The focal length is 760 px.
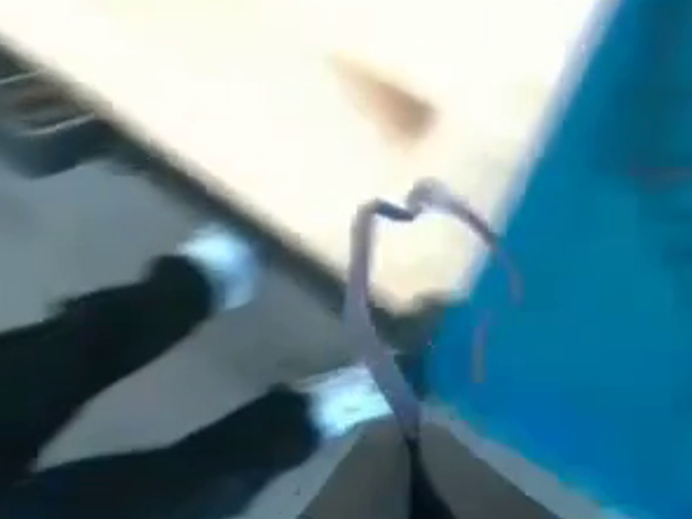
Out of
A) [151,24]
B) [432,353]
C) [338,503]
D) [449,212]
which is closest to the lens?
[338,503]

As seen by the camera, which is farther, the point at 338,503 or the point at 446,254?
the point at 446,254

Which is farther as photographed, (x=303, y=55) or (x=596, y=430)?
(x=303, y=55)

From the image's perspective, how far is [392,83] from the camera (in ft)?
1.067

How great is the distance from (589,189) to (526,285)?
0.162ft

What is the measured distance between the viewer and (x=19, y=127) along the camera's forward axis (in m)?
0.355

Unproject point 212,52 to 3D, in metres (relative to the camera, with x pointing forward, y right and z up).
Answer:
(0.358, -0.062, 0.095)

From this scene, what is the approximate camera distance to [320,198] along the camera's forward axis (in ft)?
1.176

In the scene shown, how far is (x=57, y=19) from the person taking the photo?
1.282 ft

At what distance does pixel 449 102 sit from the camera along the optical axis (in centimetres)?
31.7

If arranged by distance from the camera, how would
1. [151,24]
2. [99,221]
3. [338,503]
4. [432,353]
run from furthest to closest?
[99,221] → [151,24] → [432,353] → [338,503]

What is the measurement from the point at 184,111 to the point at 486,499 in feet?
1.070

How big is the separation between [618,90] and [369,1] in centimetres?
10.5

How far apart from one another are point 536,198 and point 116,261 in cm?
136.2

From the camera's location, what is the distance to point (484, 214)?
0.326m

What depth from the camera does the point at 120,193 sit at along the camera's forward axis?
1492 millimetres

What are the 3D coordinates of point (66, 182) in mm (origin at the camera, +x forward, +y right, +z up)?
(1545, -564, 154)

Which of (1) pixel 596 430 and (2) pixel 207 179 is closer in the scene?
(1) pixel 596 430

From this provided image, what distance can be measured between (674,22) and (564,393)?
149mm

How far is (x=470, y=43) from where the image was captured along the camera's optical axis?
12.06 inches

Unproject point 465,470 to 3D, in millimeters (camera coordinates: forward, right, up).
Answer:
(86, 14, -24)

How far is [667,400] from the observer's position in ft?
1.037

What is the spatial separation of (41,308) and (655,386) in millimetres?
1623
